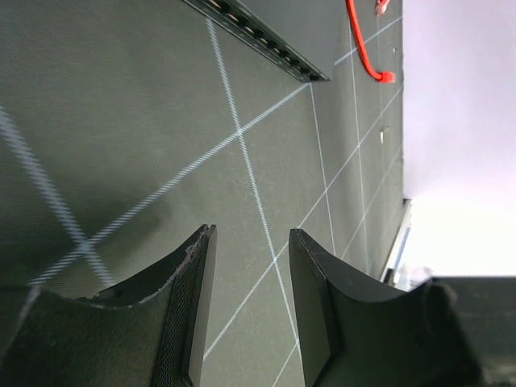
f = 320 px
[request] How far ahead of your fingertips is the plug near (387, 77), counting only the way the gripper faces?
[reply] Roughly 307 millimetres ahead of the tips.
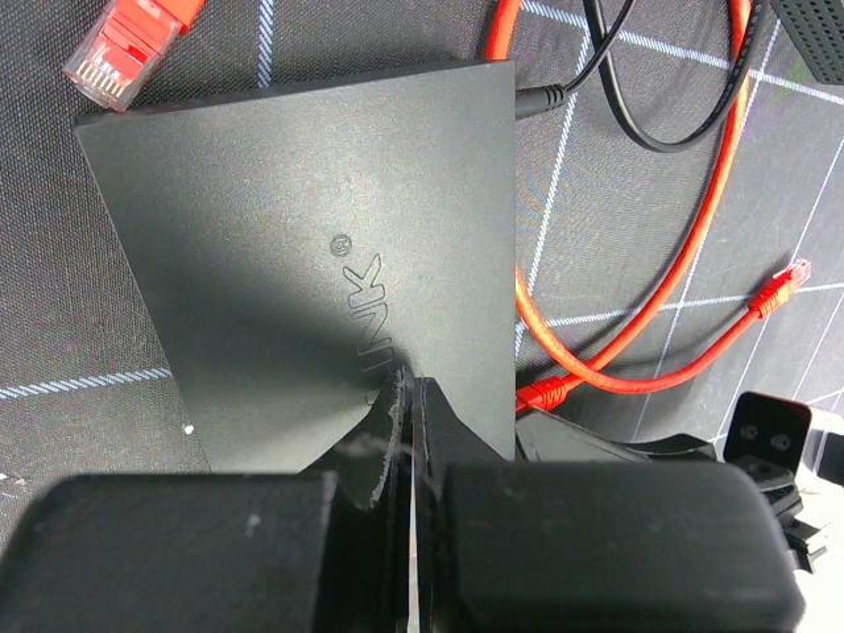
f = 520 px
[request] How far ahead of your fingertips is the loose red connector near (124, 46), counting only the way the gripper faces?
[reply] Roughly 18 millimetres ahead of the tips.
